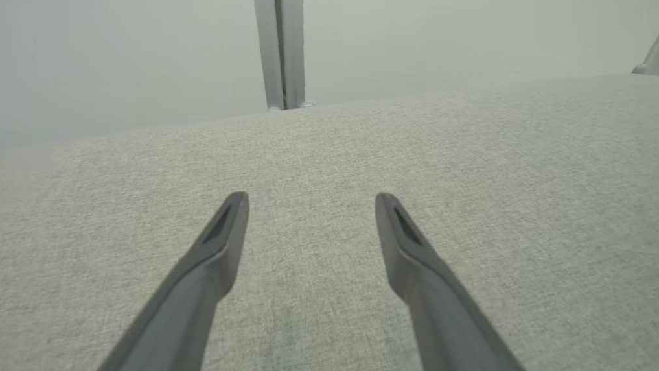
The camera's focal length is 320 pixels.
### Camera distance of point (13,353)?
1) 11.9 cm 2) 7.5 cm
1

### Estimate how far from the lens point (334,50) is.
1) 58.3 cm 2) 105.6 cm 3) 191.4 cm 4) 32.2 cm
1

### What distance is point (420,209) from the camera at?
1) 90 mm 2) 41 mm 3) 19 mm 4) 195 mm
4

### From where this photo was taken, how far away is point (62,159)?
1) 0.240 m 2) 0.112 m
1

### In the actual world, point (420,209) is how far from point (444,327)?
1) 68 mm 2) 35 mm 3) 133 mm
3

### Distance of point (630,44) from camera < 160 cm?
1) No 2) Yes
2

